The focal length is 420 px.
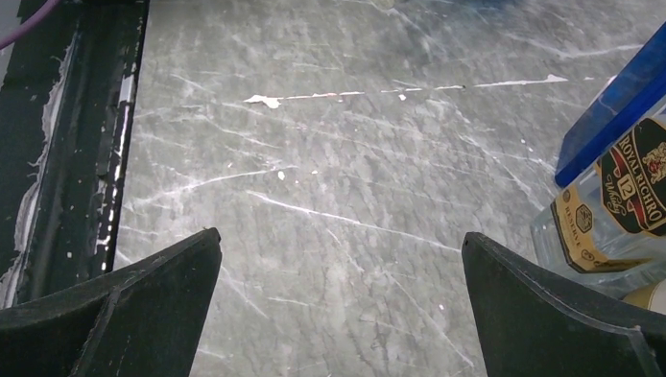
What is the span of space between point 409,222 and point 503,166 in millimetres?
106

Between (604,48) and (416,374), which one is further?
(604,48)

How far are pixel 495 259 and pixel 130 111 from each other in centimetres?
37.9

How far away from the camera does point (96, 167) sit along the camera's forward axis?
0.369 metres

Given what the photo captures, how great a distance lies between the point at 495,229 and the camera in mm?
344

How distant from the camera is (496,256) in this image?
0.112 m

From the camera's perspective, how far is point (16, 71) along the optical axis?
412mm

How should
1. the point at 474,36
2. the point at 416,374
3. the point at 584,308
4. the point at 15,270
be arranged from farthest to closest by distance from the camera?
1. the point at 474,36
2. the point at 15,270
3. the point at 416,374
4. the point at 584,308

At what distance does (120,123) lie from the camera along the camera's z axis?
1.281ft

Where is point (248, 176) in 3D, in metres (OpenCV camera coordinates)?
(-0.073, -0.010, 0.366)

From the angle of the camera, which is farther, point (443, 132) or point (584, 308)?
point (443, 132)

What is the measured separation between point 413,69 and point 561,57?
0.165m

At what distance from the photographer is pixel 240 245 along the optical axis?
338mm

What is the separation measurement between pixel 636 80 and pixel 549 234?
125 mm

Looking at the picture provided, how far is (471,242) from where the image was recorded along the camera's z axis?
5.43 inches

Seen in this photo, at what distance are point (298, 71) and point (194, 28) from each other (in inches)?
4.95

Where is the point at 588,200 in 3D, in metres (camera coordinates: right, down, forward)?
(0.167, 0.008, 0.262)

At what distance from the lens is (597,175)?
25.3 cm

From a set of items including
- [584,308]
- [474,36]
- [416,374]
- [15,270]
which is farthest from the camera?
[474,36]

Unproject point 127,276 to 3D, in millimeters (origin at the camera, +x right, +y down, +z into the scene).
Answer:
(-50, 21, 103)

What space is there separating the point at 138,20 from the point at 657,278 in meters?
0.545

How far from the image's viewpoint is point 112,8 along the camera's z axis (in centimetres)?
45.5
